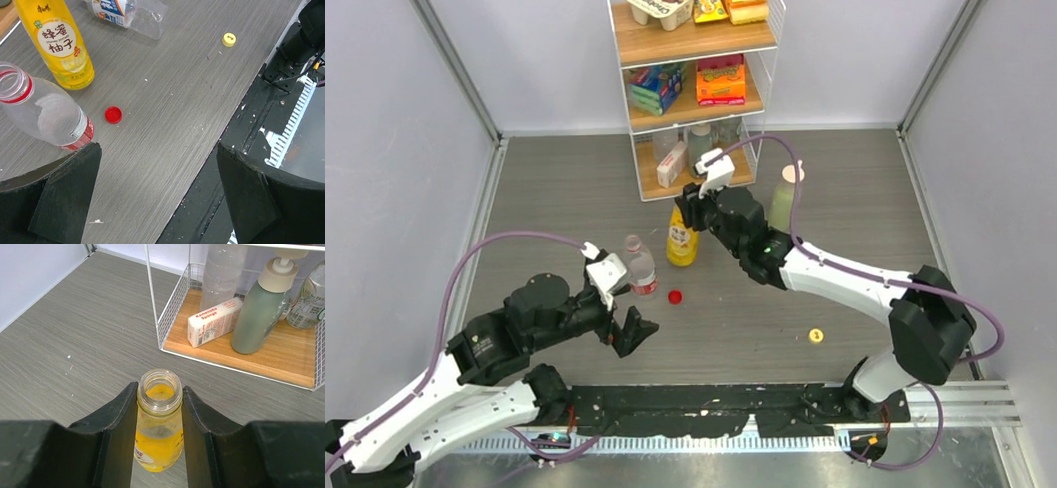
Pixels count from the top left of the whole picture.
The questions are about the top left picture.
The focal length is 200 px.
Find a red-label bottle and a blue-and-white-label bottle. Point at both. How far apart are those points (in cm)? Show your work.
Red-label bottle: at (47, 114), depth: about 19.4 cm
Blue-and-white-label bottle: at (127, 9), depth: about 39.2 cm
Gap in the image plane: about 22.0 cm
Depth gap = 39.2 - 19.4 = 19.8 cm
Straight-line distance = sqrt(gap in the image plane^2 + depth gap^2) = sqrt(22.0^2 + 19.8^2) = 29.6 cm
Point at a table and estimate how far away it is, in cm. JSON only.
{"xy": [193, 91], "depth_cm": 41.7}
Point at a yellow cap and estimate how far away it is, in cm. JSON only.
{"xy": [229, 39], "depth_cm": 45.5}
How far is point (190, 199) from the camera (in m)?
0.354
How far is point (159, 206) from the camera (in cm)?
34.6
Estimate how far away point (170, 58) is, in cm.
43.5
